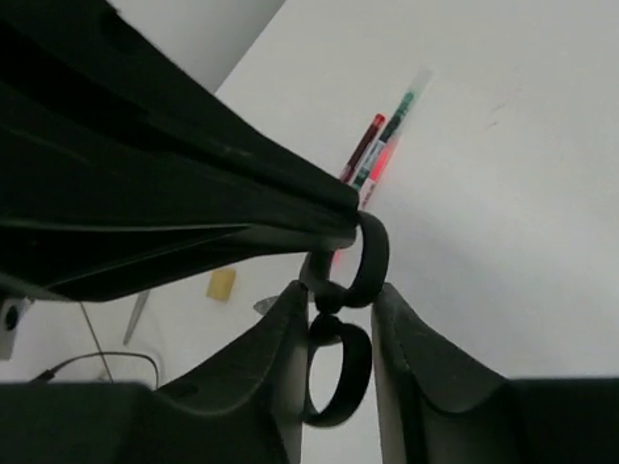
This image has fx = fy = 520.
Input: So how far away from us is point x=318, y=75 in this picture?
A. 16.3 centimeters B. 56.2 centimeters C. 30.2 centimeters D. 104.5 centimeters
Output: B
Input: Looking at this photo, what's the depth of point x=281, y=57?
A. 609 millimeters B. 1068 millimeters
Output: A
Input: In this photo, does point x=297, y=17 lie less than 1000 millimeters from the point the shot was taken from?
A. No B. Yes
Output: B
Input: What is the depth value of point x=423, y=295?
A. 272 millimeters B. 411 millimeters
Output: B
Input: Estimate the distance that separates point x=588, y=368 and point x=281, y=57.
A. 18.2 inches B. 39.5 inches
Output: A
